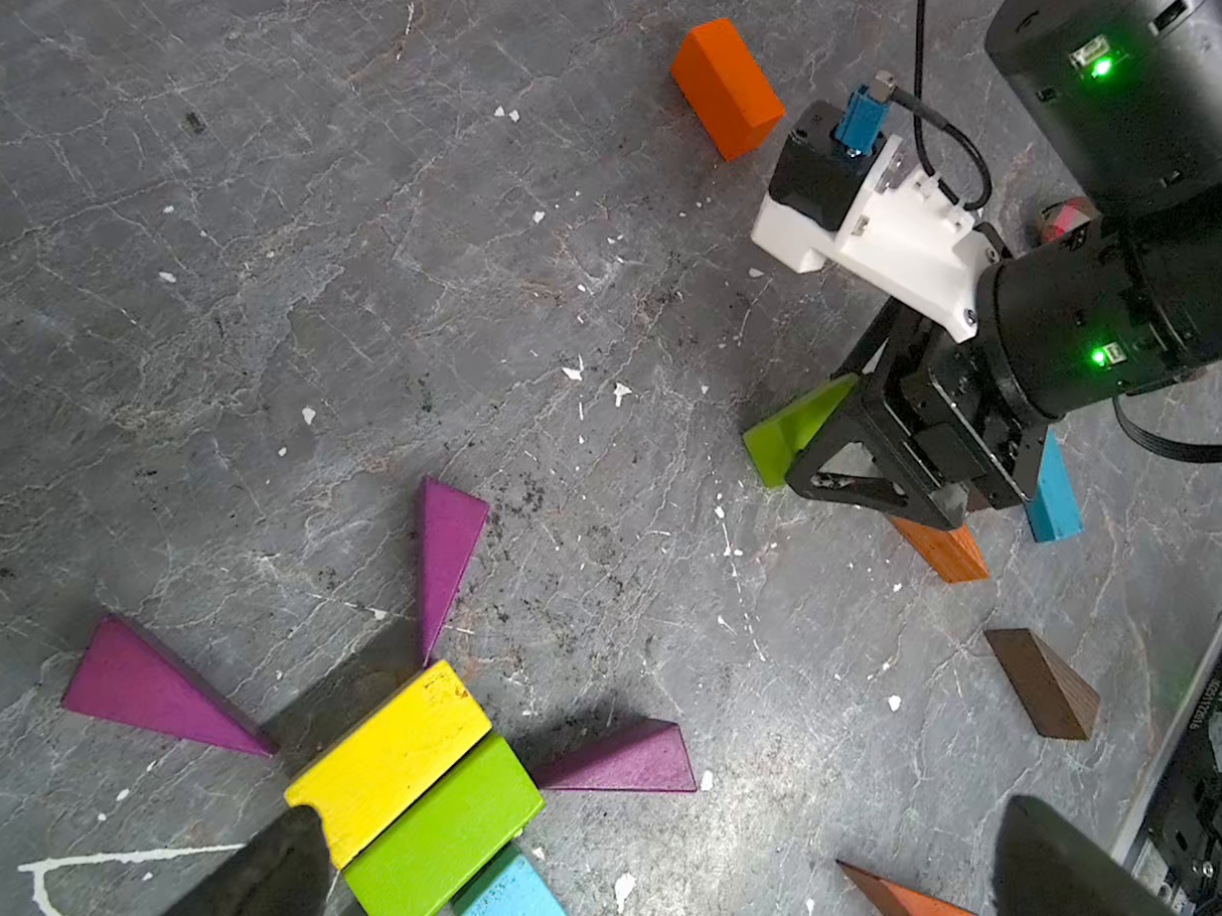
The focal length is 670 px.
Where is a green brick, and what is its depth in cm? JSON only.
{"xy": [441, 835], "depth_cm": 22.1}
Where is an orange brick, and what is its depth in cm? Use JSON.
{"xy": [724, 87], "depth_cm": 35.6}
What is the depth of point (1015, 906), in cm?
8.3
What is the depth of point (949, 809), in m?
0.341
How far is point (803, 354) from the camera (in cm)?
37.0
